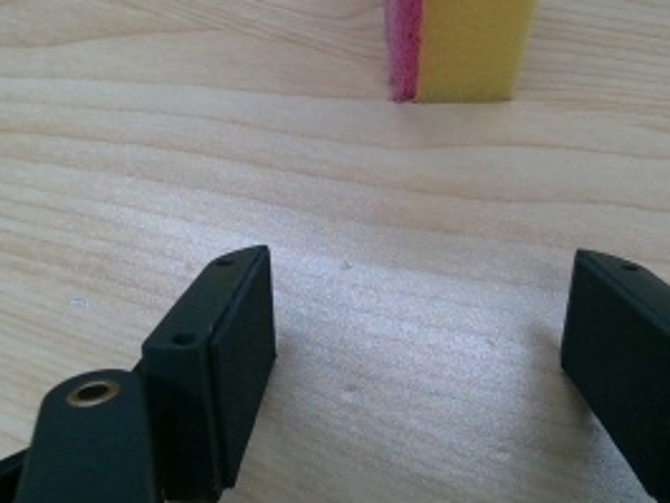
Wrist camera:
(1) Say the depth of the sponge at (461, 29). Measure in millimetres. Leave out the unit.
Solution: 123
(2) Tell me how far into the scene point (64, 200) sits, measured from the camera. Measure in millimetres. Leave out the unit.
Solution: 133
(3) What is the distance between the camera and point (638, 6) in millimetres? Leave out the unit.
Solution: 160
